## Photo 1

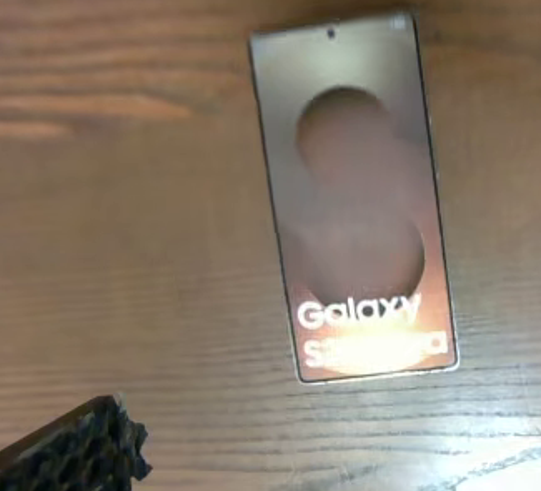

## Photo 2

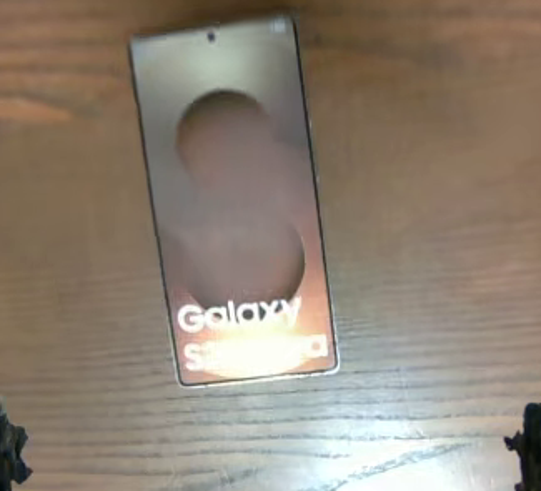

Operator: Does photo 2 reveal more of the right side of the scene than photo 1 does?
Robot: yes
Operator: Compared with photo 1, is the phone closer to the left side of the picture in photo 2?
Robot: yes
